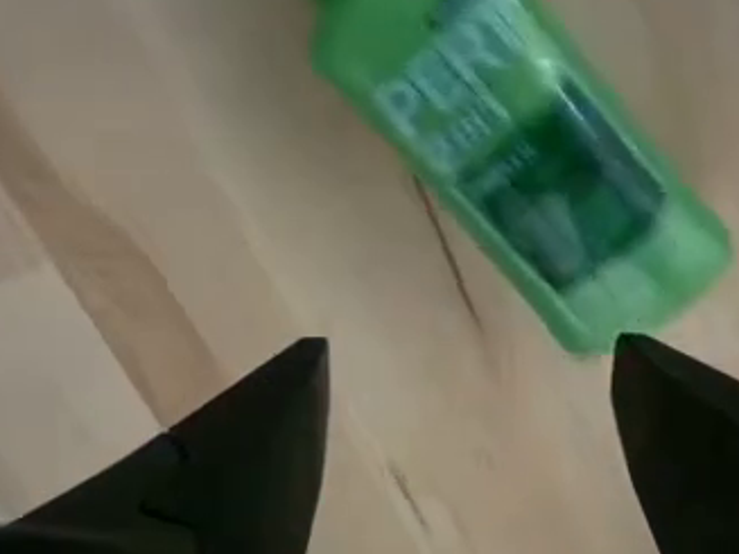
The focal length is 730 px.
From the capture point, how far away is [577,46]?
0.135 meters

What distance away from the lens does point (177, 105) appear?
15.0 centimetres

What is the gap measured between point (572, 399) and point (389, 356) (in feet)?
0.141

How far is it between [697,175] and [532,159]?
47 millimetres

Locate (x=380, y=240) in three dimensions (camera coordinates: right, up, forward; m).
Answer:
(0.003, 0.008, 0.157)

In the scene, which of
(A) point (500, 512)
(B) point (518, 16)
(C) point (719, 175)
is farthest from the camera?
(A) point (500, 512)

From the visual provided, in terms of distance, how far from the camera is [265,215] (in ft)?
0.517

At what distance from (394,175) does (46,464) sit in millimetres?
118

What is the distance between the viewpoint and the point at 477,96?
0.114 metres

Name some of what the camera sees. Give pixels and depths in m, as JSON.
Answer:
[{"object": "green bottle", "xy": [502, 118], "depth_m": 0.115}]

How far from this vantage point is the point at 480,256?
15.6 centimetres

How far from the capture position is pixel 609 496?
17.8 centimetres

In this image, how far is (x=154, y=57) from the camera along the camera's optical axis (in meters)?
0.146

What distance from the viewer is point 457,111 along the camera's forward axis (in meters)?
0.116

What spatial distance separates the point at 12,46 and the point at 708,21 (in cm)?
13.4

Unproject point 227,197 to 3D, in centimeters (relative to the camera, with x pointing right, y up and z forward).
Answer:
(-2.9, 1.7, 15.7)

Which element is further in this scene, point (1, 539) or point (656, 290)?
point (656, 290)

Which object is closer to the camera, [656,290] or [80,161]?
[656,290]
